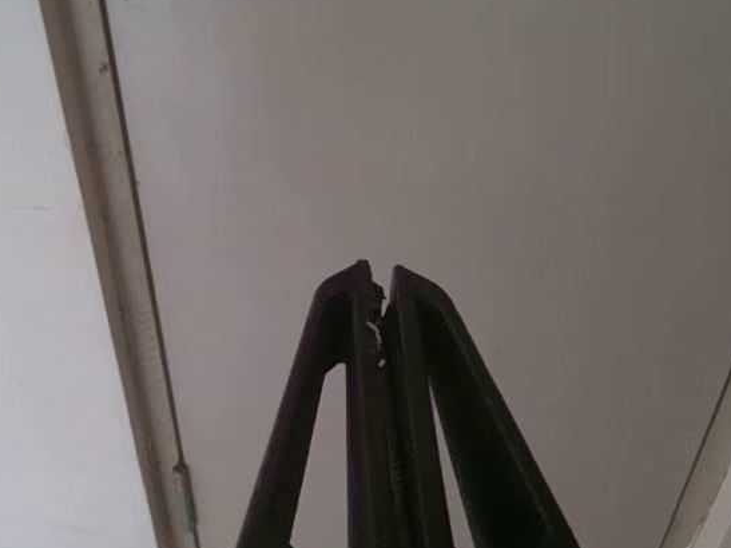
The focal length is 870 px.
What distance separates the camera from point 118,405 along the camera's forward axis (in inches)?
30.93

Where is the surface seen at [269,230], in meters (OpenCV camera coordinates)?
(-0.078, -0.034, 0.702)

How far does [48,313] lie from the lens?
72.5 cm

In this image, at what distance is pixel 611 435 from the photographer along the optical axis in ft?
2.684

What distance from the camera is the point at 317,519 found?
87.8 centimetres

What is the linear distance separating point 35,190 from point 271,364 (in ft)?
0.838

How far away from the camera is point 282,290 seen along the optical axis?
736 mm

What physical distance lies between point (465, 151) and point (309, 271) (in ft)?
0.534

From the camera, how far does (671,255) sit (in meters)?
0.698

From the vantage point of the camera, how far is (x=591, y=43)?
60.2cm

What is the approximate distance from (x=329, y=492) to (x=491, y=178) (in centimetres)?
36.4

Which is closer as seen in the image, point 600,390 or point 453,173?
point 453,173

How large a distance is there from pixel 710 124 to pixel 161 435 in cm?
55.8

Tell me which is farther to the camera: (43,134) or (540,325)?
(540,325)

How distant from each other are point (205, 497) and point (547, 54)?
56.7 centimetres

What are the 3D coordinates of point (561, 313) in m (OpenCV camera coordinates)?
(0.161, 0.033, 0.735)

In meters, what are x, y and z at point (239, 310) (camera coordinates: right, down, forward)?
(-0.109, 0.032, 0.752)

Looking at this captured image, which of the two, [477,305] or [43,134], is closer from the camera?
[43,134]

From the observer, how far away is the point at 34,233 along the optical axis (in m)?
0.679

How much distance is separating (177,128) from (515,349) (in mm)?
338

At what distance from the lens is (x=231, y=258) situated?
2.361ft
